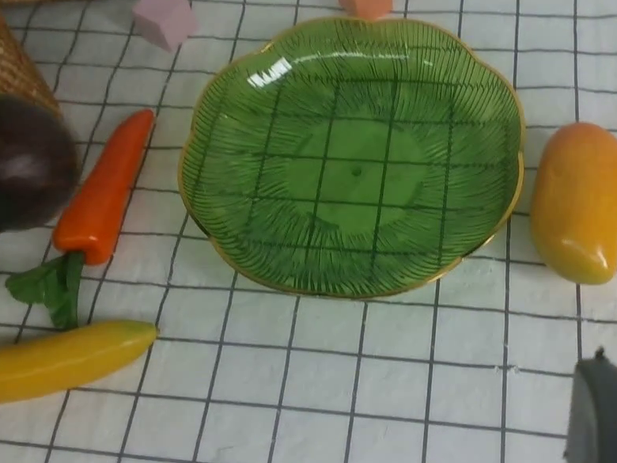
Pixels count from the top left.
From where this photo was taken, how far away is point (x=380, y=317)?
48.7 centimetres

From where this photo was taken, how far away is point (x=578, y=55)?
57.0 centimetres

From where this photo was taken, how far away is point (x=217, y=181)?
54.9 centimetres

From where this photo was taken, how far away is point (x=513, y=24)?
59.7 centimetres

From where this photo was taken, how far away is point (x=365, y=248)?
51.5 centimetres

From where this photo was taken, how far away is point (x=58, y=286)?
50.1 centimetres

